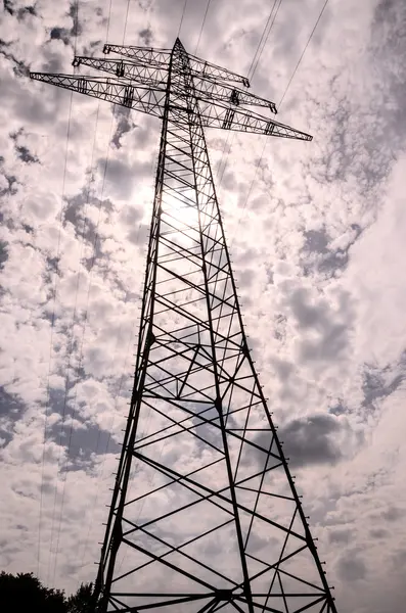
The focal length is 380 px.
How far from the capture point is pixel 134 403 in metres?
8.08

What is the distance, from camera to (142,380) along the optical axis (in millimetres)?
8055

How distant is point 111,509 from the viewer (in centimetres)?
699

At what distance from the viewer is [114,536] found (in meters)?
6.31

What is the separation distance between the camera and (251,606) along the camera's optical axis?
6.02m

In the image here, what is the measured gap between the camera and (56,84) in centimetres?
1565

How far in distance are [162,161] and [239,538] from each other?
1098cm

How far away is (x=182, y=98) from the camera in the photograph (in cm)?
1530

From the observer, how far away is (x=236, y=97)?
59.6ft

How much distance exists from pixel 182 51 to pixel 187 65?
175cm

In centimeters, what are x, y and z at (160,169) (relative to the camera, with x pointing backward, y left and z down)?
(-1244, 142, -454)

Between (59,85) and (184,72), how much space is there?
5.44 meters

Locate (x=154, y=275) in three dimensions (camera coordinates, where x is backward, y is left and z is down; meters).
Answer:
(-9.86, 1.26, -0.82)

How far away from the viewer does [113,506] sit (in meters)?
7.01

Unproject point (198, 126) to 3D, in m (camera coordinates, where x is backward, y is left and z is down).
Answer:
(-14.66, 0.16, -7.01)
